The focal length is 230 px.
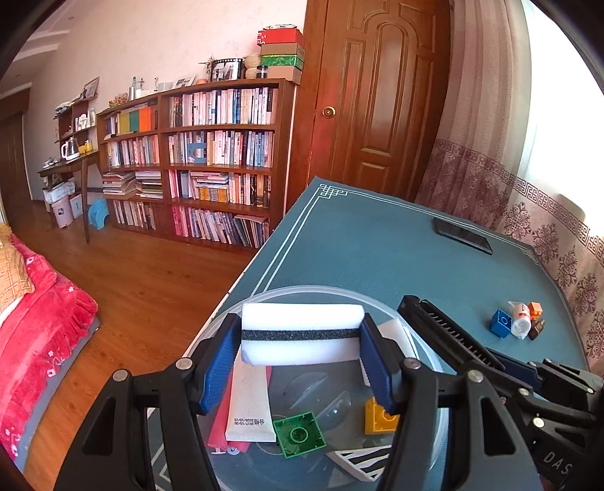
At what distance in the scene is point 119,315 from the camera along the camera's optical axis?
93.4 centimetres

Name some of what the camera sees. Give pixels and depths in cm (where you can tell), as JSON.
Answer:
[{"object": "black band", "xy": [302, 332]}, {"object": "green brick", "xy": [300, 434], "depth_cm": 13.2}, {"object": "teal table mat", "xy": [378, 242], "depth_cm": 38.7}, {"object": "clear plastic bowl", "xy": [325, 293]}, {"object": "red pack", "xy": [219, 423], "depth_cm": 13.3}, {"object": "white tube", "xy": [249, 404], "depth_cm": 13.8}]

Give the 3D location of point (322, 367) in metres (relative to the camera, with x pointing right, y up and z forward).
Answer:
(0.024, -0.102, 0.199)

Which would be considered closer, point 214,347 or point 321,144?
point 214,347

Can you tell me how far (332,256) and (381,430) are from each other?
0.822ft

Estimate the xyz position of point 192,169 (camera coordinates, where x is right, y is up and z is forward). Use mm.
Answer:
(-653, 551, 1265)

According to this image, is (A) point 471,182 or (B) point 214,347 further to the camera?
(A) point 471,182

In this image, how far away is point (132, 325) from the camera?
91.5 centimetres

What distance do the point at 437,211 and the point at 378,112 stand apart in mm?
853

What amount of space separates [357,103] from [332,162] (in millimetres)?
389

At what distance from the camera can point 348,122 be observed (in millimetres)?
1119

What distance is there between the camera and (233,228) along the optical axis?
57.52 inches

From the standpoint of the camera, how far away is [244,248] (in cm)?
152.7

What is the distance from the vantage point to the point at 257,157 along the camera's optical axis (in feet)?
3.931

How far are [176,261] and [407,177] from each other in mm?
1536

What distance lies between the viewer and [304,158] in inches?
51.03

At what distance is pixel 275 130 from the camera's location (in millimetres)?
1043

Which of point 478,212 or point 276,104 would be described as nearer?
point 478,212
